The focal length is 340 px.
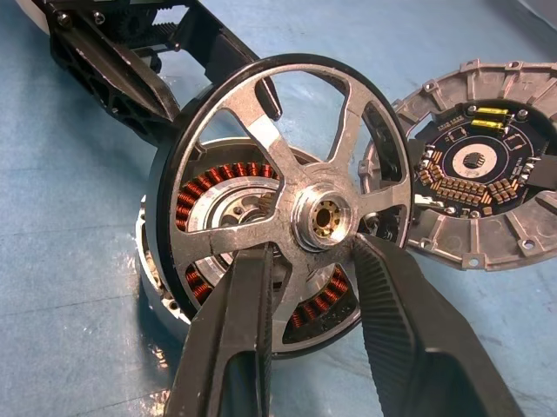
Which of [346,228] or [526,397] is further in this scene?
[526,397]

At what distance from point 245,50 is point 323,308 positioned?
13.8 centimetres

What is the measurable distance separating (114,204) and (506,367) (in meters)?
0.206

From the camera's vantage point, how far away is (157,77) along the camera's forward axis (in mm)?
141

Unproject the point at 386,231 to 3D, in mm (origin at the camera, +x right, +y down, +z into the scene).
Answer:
(41, 8, 123)

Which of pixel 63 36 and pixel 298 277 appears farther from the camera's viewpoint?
pixel 63 36

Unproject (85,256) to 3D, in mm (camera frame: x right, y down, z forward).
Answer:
(-79, 20, 146)

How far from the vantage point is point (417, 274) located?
7.6cm

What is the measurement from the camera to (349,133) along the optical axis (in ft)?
0.342

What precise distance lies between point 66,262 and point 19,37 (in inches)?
6.41

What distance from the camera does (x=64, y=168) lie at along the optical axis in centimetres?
16.7

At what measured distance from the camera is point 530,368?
6.84 inches

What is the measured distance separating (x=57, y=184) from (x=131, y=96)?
0.198 feet

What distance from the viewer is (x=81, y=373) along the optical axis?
123mm

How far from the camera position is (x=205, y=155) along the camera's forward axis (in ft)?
0.431

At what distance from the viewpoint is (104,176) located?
0.557 ft

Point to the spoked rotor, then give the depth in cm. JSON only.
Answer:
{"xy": [288, 195], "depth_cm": 9.4}

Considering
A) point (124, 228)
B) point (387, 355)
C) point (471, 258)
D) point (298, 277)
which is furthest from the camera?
point (124, 228)
